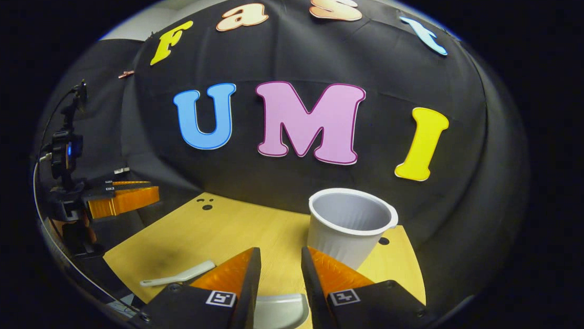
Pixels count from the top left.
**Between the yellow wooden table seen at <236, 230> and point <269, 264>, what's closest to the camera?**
Looks like point <269, 264>.

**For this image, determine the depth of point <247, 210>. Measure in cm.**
82.4 cm from the camera.

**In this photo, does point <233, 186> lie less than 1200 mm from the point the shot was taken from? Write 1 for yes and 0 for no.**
1

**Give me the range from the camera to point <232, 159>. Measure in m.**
Maybe 0.686 m.

